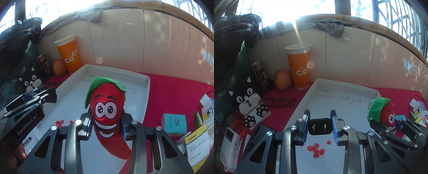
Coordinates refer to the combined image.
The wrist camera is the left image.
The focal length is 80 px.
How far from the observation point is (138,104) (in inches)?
8.27

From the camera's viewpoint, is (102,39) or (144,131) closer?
(144,131)

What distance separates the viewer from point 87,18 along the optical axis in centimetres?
20.8

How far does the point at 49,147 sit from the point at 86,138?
3.8 centimetres

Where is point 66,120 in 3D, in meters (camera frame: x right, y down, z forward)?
(-0.108, 0.090, 0.195)

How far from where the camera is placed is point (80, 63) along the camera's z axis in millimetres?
349

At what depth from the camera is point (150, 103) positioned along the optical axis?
0.21 meters

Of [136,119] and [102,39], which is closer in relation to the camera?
[136,119]

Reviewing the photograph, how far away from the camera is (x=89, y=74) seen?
1.106 ft

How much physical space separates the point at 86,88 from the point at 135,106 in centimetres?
16.5

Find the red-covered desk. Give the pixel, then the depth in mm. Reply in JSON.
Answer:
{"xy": [174, 91], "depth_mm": 219}

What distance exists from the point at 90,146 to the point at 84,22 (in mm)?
383

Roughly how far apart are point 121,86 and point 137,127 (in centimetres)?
5.1

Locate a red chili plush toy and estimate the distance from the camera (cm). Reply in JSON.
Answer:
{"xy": [107, 111], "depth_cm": 8.2}

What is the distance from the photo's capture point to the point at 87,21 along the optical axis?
21.5 centimetres

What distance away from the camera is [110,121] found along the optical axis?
0.08 m

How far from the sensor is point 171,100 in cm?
19.6

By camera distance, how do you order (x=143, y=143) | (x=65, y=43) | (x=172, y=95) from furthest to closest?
(x=65, y=43) > (x=172, y=95) > (x=143, y=143)

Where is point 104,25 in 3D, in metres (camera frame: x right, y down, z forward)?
(-0.007, -0.216, 0.228)
